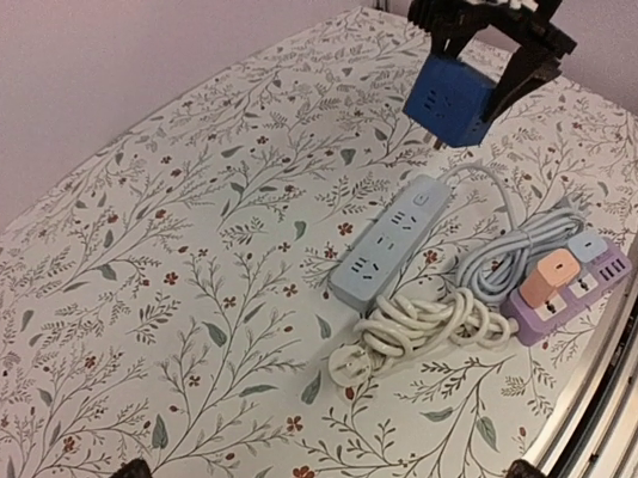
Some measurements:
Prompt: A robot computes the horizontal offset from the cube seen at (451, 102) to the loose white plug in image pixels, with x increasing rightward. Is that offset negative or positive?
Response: negative

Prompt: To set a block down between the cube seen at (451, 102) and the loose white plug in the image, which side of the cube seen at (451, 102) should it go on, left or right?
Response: left

